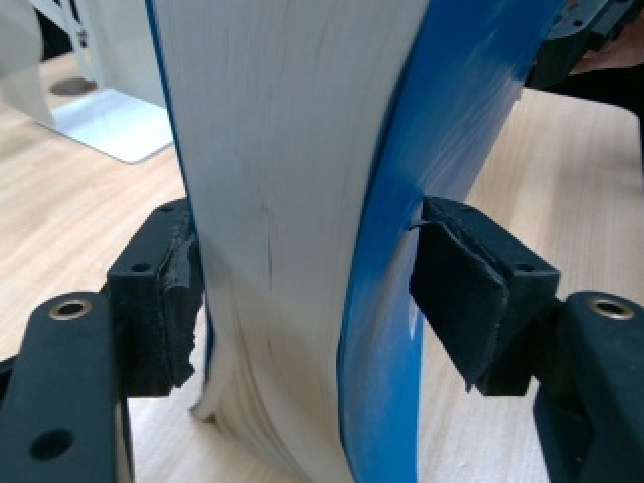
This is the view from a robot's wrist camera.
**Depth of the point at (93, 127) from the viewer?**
14 inches

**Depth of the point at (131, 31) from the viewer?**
15 inches

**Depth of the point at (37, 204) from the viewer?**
11 inches

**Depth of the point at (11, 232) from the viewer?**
10 inches

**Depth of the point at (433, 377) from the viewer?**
8 inches

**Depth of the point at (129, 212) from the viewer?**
11 inches

